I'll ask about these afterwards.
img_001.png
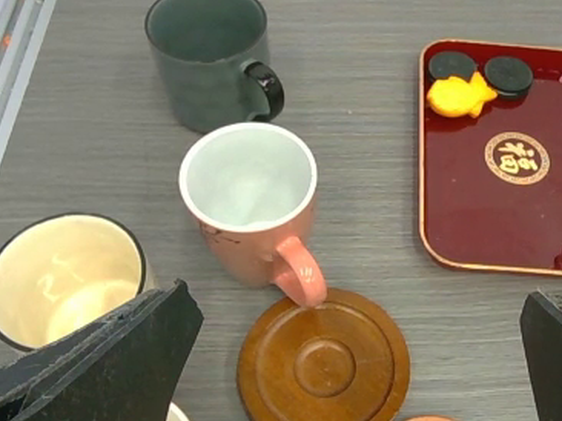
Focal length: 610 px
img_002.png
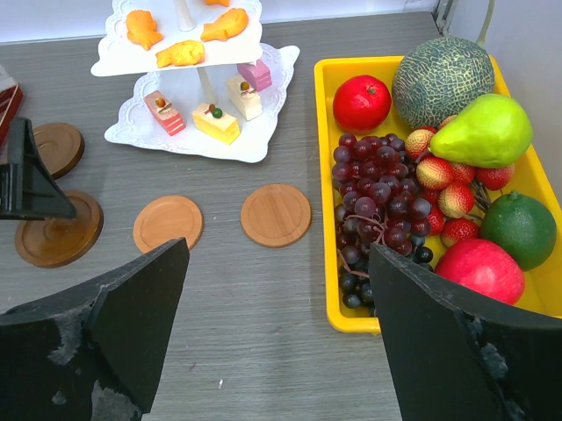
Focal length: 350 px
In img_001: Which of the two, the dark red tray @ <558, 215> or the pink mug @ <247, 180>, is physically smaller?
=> the pink mug
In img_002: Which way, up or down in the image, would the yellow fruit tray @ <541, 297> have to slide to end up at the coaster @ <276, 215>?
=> up
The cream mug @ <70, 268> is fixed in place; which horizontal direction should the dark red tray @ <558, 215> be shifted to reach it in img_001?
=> left
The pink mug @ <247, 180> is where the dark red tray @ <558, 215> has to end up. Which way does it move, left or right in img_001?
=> left
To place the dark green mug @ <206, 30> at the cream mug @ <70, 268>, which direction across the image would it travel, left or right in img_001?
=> left
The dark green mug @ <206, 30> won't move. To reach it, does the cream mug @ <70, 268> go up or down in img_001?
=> up
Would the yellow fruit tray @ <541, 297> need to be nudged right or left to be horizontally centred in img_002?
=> left
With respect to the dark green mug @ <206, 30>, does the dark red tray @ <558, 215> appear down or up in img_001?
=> down
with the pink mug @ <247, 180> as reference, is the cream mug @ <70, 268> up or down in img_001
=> down
